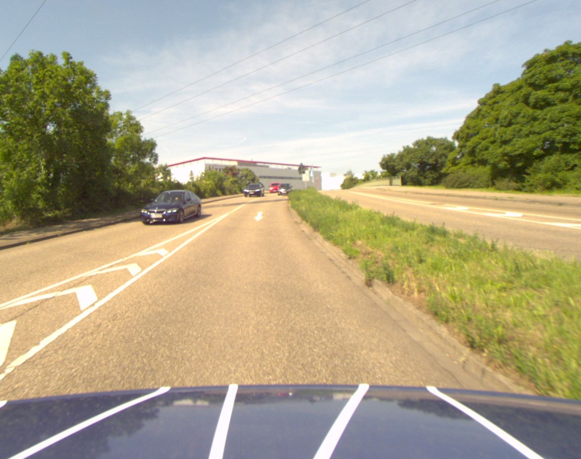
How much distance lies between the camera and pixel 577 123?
26.3 metres

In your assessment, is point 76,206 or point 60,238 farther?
point 76,206

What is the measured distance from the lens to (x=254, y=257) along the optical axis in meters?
9.06

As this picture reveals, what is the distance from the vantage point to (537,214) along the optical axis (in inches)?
576

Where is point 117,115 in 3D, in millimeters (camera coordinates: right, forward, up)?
(-14320, 29223, 9315)

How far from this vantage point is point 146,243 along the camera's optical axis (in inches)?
471

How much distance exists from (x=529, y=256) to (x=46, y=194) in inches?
733

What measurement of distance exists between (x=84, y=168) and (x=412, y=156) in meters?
40.7

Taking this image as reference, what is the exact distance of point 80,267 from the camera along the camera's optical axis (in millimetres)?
8415

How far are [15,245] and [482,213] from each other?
1615cm

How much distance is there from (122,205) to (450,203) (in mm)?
18252

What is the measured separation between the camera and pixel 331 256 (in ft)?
28.9

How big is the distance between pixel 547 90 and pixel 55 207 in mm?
30943

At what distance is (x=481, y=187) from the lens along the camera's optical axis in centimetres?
2950

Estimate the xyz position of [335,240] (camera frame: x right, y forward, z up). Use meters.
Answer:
(0.96, 9.37, -0.24)

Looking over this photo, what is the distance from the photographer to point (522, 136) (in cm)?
2812

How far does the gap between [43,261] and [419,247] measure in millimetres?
8833

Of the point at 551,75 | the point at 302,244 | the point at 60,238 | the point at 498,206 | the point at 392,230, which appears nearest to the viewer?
the point at 392,230

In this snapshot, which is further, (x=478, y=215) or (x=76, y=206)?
(x=76, y=206)

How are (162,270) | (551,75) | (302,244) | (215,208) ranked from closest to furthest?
(162,270)
(302,244)
(215,208)
(551,75)

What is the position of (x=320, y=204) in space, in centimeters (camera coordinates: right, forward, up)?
(119, 1765, 114)

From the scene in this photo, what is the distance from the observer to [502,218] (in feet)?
44.1

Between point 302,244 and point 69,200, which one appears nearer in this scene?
point 302,244
